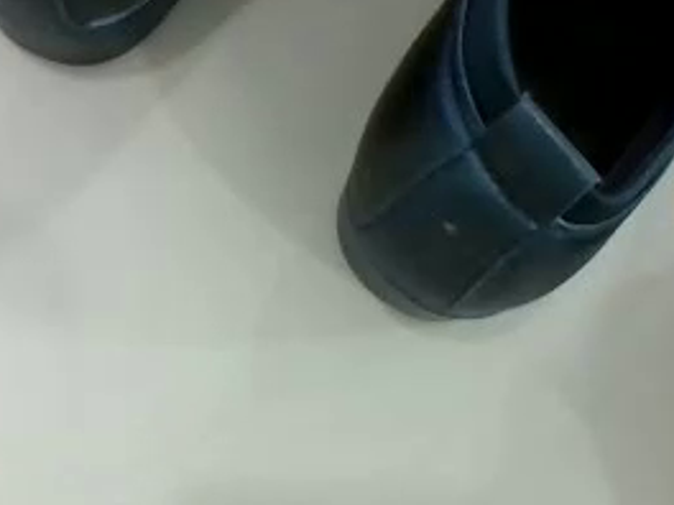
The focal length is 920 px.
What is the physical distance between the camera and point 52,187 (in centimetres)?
26.0

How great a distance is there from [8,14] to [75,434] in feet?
0.394

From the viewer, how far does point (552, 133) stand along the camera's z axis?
0.594ft

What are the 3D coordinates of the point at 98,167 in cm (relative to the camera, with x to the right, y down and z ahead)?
(-6.9, -2.6, 26.4)

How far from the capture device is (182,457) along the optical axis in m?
0.250

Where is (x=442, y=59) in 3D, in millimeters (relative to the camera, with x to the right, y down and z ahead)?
(24, -44, 207)

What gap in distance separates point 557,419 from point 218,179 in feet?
0.411

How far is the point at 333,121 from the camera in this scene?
0.925 ft

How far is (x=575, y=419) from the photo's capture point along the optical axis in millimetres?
276

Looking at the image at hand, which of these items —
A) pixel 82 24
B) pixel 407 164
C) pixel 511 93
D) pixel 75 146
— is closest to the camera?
pixel 511 93

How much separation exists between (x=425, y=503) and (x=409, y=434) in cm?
2.1

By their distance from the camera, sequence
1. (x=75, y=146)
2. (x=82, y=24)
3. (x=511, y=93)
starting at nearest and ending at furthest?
1. (x=511, y=93)
2. (x=82, y=24)
3. (x=75, y=146)

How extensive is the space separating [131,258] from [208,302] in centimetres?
2.5

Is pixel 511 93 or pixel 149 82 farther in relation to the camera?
pixel 149 82

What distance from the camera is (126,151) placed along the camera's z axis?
0.876 ft

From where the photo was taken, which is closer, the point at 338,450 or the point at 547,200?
the point at 547,200

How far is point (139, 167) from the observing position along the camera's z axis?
267mm

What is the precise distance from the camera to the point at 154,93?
273 mm

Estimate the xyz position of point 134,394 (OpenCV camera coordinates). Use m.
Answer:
(-0.056, 0.039, 0.252)

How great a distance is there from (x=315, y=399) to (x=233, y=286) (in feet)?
0.130

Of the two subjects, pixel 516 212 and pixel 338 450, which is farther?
pixel 338 450

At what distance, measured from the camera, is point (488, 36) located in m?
0.196

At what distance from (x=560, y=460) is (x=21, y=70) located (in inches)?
7.95
